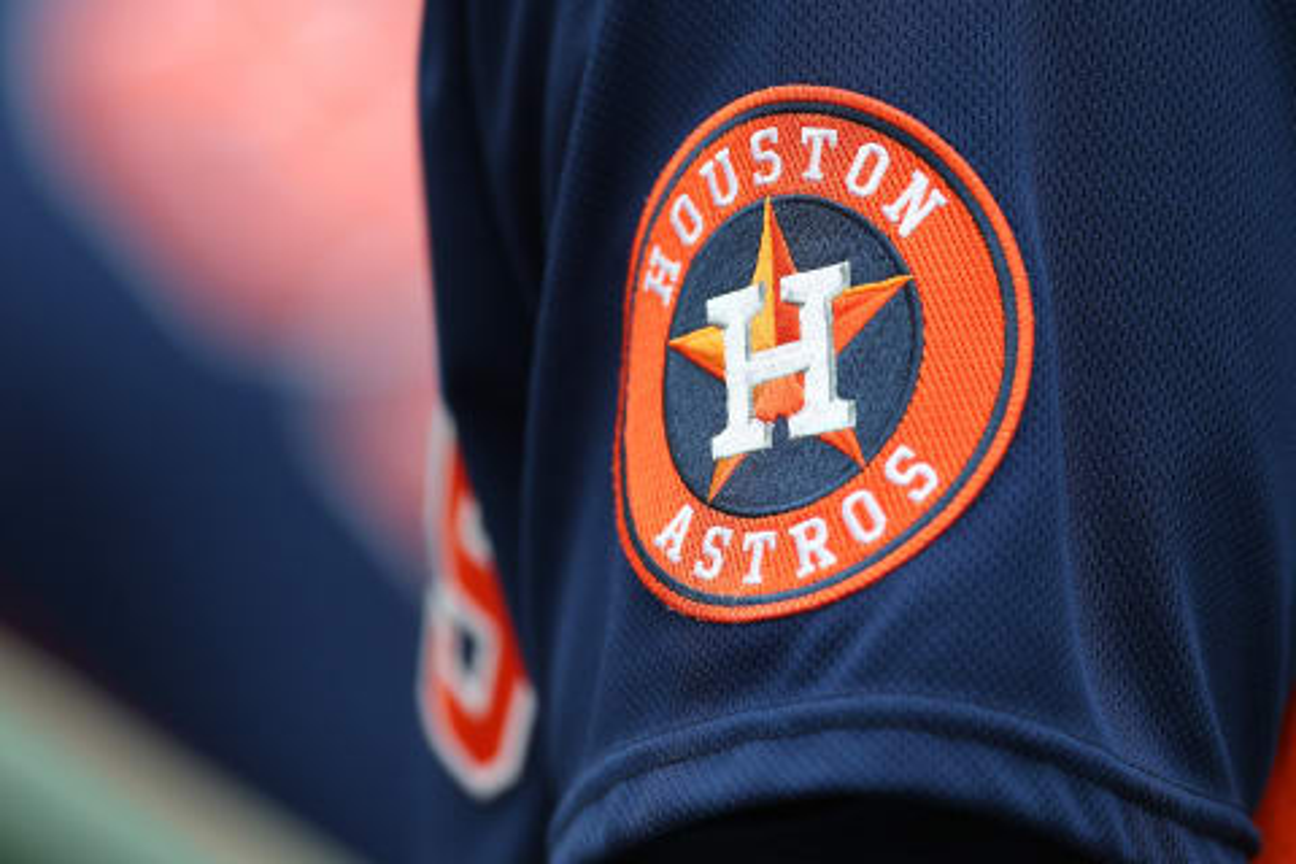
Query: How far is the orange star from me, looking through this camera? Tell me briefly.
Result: About 45.7 centimetres.
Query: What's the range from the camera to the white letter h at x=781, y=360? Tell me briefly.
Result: Roughly 45.6 centimetres.
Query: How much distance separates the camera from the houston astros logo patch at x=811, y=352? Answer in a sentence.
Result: That's 45.2 centimetres.
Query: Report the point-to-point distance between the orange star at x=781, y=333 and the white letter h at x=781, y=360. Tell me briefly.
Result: Just about 0.5 centimetres.
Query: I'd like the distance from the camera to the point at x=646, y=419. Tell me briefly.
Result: Depth: 47.7 centimetres.
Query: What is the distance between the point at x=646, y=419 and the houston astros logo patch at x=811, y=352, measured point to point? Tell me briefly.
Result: Around 4.1 centimetres, point to point.
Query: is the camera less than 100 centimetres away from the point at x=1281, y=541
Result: yes
